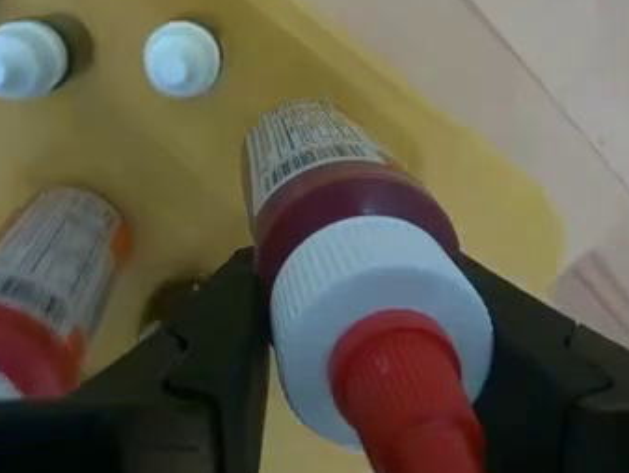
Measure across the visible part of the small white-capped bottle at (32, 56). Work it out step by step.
Physical span ≈ 1.8 cm
Edge pixels: (26, 19), (39, 96)
Span in the image = √((39 - 26)² + (96 - 19)²) = 78 px
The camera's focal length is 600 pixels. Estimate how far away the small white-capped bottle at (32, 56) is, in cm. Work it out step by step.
Distance from the camera = focal length · physical span / span in the image = 600 · 1.8 / 78 = 13.8 cm
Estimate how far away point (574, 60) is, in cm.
18.7
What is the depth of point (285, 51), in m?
0.18
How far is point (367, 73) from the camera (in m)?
0.18
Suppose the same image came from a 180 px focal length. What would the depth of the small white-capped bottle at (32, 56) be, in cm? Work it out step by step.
Distance from the camera = focal length · physical span / span in the image = 180 · 1.8 / 78 = 4.2 cm
